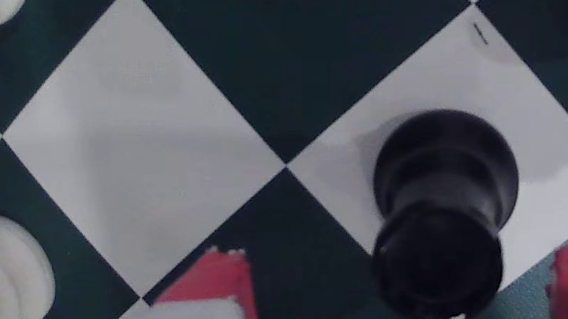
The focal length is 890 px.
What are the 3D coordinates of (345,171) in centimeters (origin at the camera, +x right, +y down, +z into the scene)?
(0.9, 0.2, 13.0)

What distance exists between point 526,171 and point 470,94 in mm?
14

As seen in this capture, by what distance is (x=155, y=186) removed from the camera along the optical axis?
0.138 metres

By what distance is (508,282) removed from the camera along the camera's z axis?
0.429ft

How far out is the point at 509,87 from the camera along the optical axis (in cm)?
12.2

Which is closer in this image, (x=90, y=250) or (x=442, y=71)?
(x=442, y=71)

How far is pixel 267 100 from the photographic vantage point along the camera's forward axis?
130 mm

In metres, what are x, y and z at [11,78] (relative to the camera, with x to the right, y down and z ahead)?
(-0.047, -0.012, 0.138)

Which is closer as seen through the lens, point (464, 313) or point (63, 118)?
point (464, 313)

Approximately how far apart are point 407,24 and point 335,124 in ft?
0.060

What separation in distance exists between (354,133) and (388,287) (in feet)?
0.113

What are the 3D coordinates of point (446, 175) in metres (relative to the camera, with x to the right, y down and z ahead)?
(0.020, 0.002, 0.110)

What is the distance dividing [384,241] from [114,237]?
60 mm

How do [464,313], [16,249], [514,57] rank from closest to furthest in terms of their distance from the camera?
[464,313]
[514,57]
[16,249]

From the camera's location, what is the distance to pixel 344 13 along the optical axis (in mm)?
123

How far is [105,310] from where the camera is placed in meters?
0.148

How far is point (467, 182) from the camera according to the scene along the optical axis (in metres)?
0.110

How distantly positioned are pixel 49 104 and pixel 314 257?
5.0cm

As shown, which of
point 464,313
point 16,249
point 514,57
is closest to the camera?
point 464,313

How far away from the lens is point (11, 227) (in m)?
0.145

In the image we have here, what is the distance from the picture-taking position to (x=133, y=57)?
0.433ft

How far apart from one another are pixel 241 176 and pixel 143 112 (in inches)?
0.72
